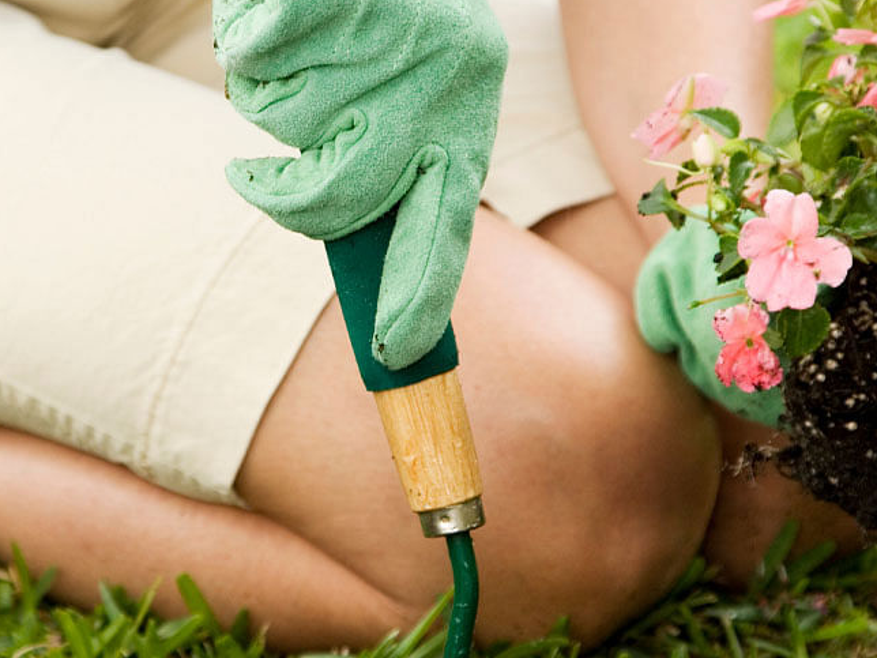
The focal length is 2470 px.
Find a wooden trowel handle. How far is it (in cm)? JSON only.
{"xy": [411, 395], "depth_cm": 85.5}
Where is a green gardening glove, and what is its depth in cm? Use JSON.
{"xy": [349, 0], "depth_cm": 82.9}
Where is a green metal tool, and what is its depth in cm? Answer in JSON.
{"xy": [447, 518], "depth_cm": 86.2}
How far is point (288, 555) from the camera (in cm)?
106.2
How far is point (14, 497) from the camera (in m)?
1.09
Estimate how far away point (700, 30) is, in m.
1.14
